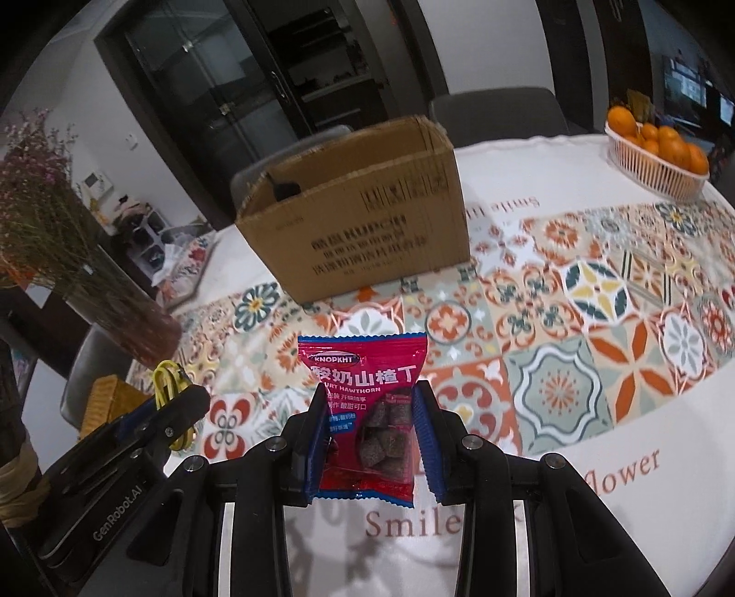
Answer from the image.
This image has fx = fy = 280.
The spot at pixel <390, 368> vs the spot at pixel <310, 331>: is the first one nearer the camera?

Yes.

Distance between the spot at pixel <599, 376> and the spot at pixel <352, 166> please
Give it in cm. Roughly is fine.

It's about 39 centimetres.

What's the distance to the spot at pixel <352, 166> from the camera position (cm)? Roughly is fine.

It's roughly 35 centimetres from the lens.

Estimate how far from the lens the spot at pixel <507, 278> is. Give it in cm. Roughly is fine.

Estimated at 29 centimetres.

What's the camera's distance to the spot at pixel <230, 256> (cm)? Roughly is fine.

Close to 56 centimetres.

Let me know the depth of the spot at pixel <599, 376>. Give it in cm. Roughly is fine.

Maybe 19 centimetres.

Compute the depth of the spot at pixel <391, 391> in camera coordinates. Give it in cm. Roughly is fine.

The camera is 11 centimetres from the spot at pixel <391, 391>.

